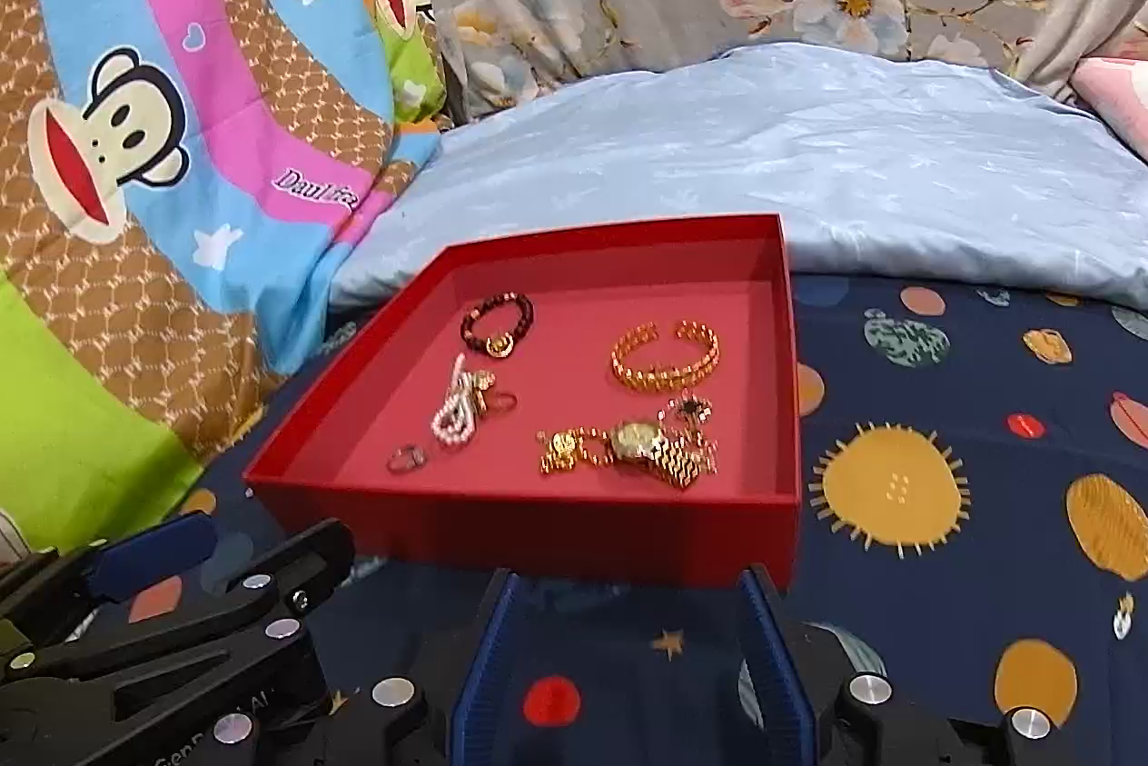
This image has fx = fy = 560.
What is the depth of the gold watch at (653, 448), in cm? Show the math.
True span ≈ 4.3 cm
Edge pixels: (609, 429), (701, 470)
Span in the image = sqrt((701 - 609)^2 + (470 - 429)^2) = 101 px
Distance from the camera = focal length * true span / span in the image = 560 * 4.3 / 101 = 23.8 cm
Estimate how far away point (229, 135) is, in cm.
43.8
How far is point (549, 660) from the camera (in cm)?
18.7
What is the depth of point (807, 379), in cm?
27.6
